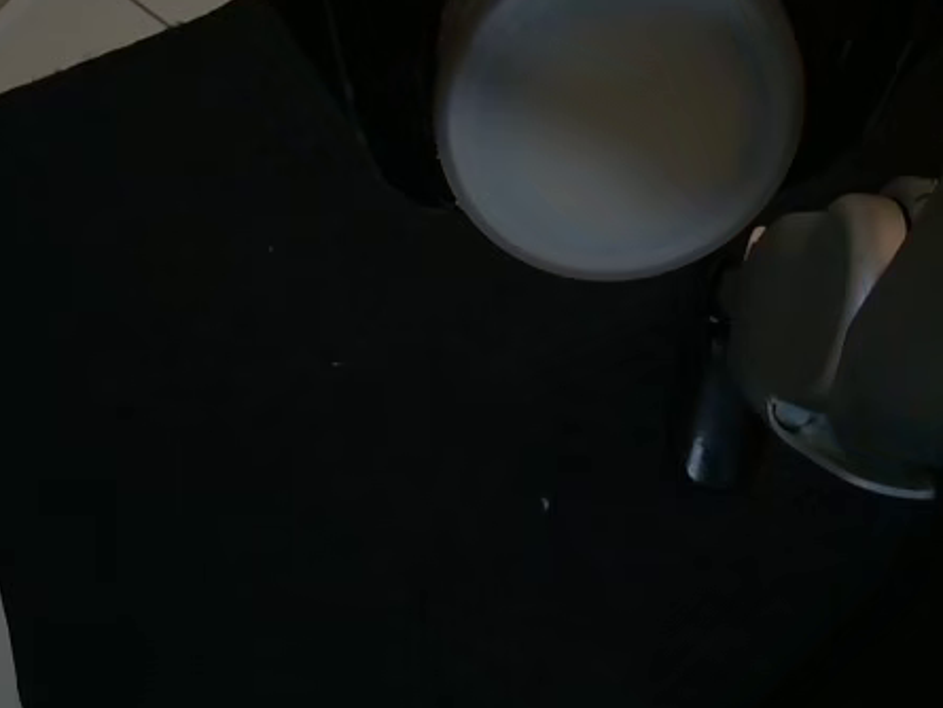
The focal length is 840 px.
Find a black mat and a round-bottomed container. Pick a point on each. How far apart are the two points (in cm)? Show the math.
Black mat: at (270, 469), depth ≈ 55.2 cm
Round-bottomed container: at (615, 90), depth ≈ 7.8 cm
Gap across the image ≈ 22.1 cm
Depth gap = 55.2 - 7.8 = 47.4 cm
Distance = sqrt(gap across the image^2 + depth gap^2) = sqrt(22.1^2 + 47.4^2) = 52.3 cm
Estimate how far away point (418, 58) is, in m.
0.08
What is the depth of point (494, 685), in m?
0.51
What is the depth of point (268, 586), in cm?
53.3
